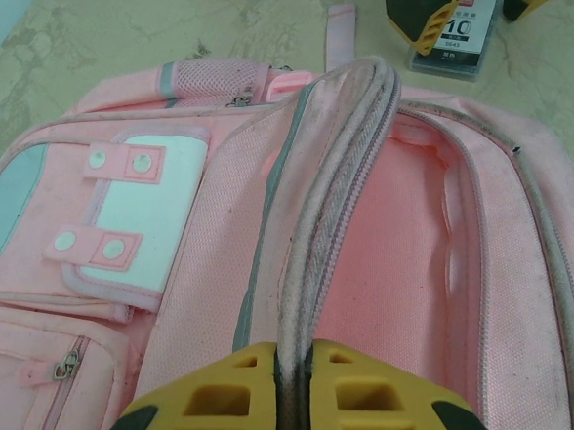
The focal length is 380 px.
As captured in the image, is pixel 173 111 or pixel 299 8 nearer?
pixel 173 111

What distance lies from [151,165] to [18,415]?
151 millimetres

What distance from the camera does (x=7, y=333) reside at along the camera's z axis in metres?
0.21

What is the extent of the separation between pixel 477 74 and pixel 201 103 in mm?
221

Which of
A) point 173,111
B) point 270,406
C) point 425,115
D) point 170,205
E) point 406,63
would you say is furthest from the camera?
point 406,63

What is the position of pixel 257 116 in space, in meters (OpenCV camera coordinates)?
(-0.018, -0.059, 0.228)

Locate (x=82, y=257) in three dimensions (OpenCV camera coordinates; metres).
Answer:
(-0.122, 0.026, 0.225)

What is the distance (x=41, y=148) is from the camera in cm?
27.6

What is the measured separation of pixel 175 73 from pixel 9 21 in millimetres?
350

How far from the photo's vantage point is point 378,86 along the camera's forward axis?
11.7 centimetres

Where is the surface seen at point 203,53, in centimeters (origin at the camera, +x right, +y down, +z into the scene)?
(-8.3, -16.1, 37.9)

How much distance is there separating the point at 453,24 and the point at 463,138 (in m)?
0.19

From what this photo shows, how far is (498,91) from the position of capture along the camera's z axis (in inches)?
11.66

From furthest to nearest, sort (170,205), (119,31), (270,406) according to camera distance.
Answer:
(119,31) → (170,205) → (270,406)

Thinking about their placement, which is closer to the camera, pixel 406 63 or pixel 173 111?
pixel 173 111

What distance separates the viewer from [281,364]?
7.8 centimetres

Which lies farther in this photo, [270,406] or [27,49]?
[27,49]

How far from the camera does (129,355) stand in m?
0.19

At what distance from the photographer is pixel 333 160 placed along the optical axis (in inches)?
3.98

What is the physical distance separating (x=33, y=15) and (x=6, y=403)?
468 mm

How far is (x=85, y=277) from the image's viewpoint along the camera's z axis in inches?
8.64

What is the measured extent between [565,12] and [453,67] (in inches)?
4.12

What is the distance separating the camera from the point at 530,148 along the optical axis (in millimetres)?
183
